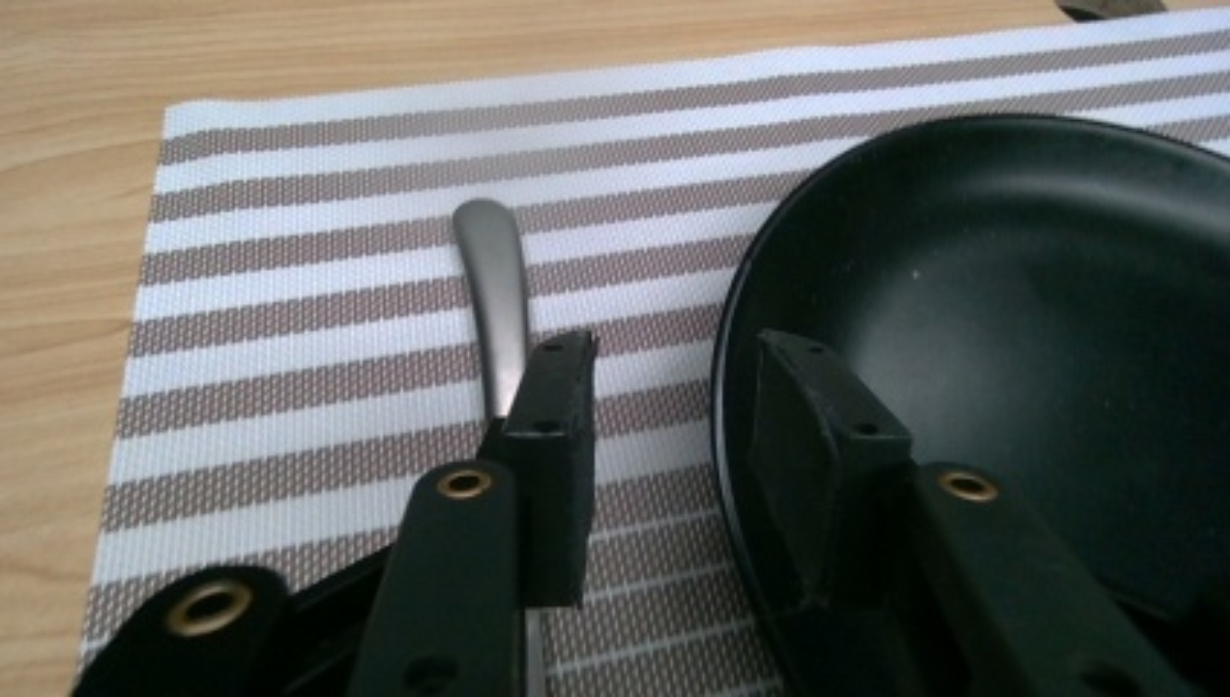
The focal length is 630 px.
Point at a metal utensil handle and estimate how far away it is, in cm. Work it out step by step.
Pixel: (491, 286)
Edge pixels: (473, 310), (527, 301)
Apparent size = √((527 − 473)² + (310 − 301)²) = 55 px
Real size ≈ 1.5 cm
Distance = focal length × real size ÷ apparent size = 630 × 1.5 ÷ 55 = 17.2 cm
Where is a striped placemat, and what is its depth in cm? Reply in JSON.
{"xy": [291, 291], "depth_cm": 17.3}
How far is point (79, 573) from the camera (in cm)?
13.5
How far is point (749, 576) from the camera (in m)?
0.117
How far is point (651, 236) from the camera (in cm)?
19.0
